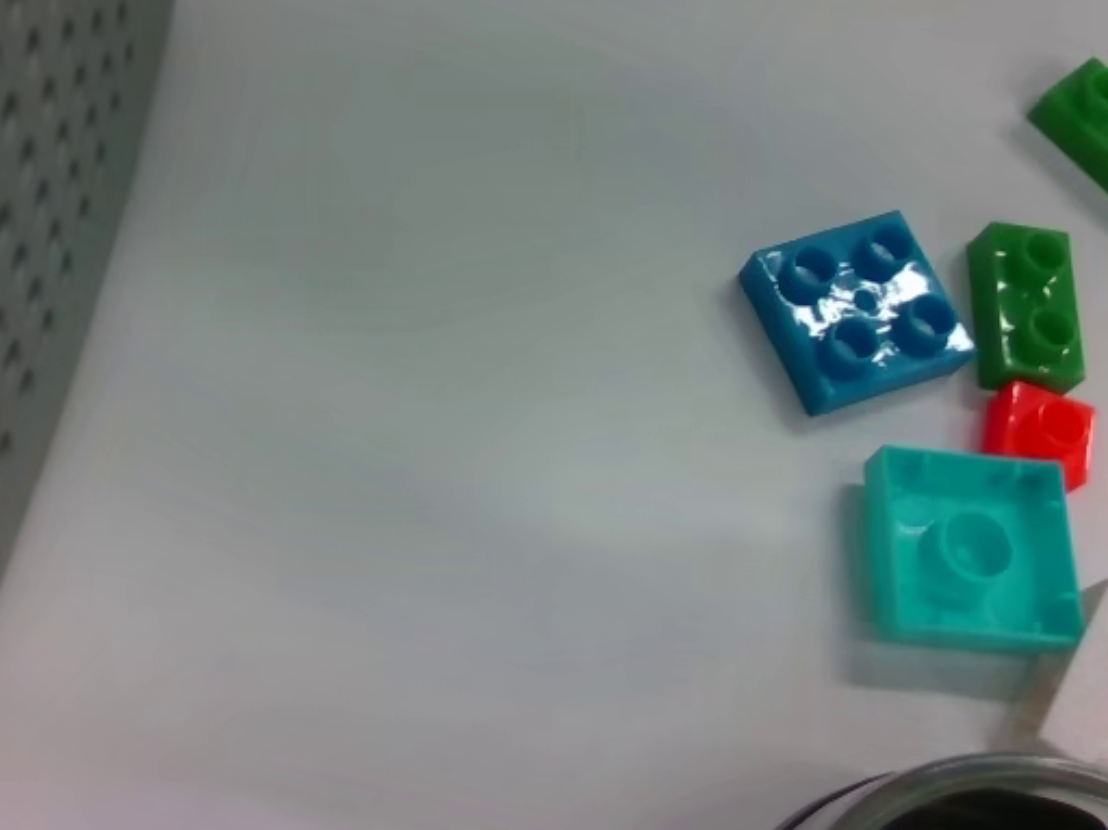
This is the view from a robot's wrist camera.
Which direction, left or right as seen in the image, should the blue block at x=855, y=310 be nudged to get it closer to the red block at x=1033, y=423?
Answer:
right
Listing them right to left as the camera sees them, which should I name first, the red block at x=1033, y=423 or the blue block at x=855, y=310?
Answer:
the red block
